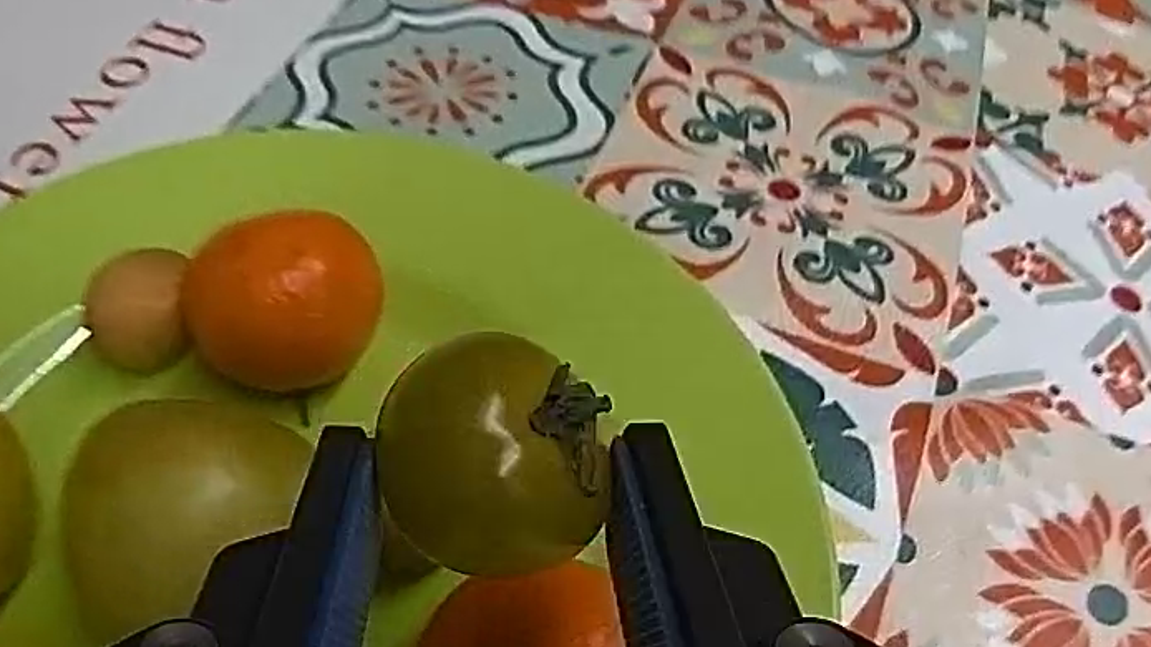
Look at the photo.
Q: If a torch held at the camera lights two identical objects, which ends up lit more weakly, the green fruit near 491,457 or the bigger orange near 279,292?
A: The bigger orange.
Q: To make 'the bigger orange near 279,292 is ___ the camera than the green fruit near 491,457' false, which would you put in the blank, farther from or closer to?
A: Closer to.
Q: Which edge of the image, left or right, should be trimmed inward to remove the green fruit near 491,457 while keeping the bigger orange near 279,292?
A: Right.
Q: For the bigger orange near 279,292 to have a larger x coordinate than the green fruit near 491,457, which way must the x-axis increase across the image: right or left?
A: Left.
